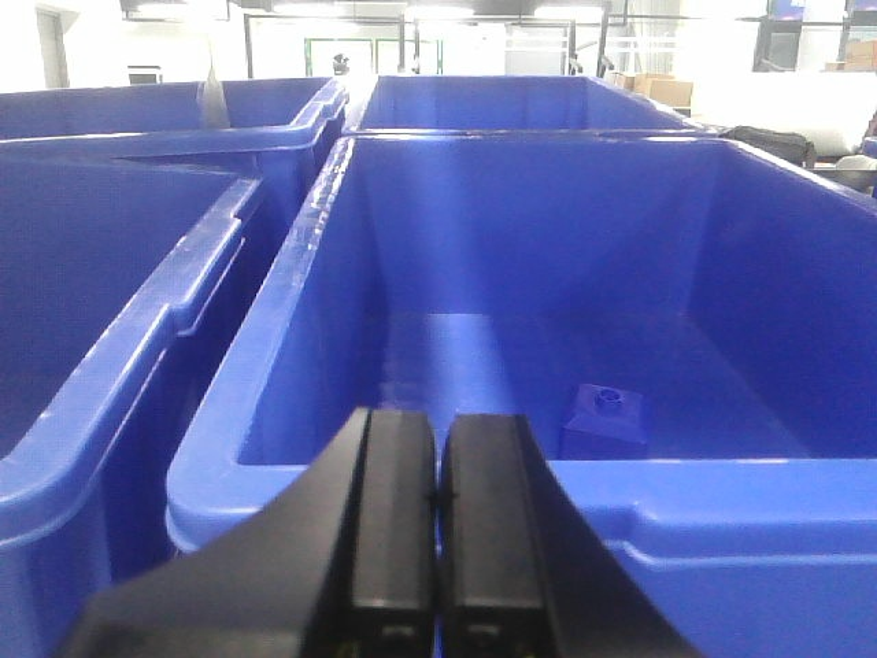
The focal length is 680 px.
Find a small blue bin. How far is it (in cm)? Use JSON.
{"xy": [403, 102], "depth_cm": 94.9}
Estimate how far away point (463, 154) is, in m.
0.588
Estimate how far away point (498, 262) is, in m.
0.624
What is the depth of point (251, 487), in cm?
17.0
